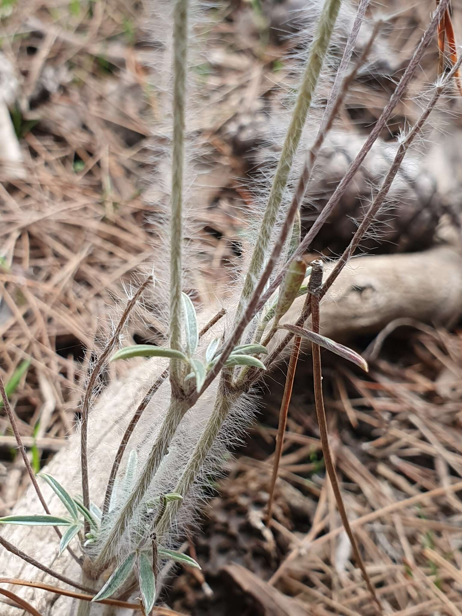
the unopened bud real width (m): 0.004
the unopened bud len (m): 0.014
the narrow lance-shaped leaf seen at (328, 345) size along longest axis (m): 0.020
